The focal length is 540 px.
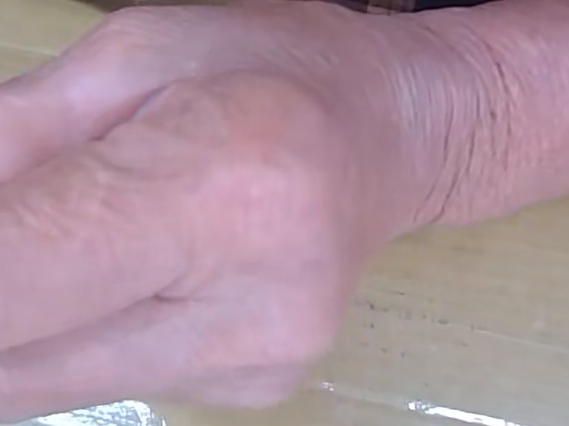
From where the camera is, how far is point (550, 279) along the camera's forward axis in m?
0.181

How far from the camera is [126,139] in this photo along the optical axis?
0.074 meters

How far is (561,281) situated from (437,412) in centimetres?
5.9

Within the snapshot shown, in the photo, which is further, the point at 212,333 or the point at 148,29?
the point at 148,29

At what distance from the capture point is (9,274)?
0.224ft

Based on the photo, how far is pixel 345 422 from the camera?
6.40 inches

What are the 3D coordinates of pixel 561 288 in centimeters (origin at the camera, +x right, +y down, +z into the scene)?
(8.7, 2.5, 18.0)

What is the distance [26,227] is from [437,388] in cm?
13.7

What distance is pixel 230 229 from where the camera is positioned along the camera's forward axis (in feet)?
0.225

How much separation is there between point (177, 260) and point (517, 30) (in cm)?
10.1

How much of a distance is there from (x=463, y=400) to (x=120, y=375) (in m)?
0.121

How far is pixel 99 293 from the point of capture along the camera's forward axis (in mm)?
72

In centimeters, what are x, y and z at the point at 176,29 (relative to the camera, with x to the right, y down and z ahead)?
(-2.1, -3.4, 10.3)

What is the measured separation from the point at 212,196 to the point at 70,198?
1.9 cm

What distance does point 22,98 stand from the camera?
10.0 centimetres

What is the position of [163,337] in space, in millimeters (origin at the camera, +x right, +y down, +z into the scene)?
(-18, 19, 79)

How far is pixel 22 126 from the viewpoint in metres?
0.100

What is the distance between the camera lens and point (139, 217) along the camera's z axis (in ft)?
0.227

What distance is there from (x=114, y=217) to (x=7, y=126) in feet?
0.149
